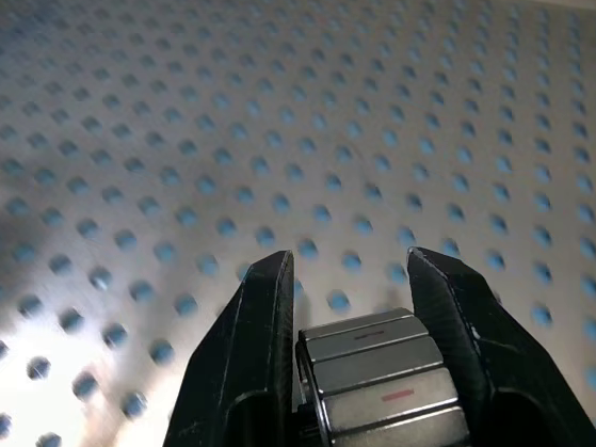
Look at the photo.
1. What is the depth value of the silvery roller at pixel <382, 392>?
71 millimetres
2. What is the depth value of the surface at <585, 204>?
155 millimetres
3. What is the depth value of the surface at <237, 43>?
214 millimetres
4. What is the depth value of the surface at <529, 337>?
65 millimetres
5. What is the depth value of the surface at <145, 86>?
196 millimetres
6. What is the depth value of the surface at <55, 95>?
192 millimetres
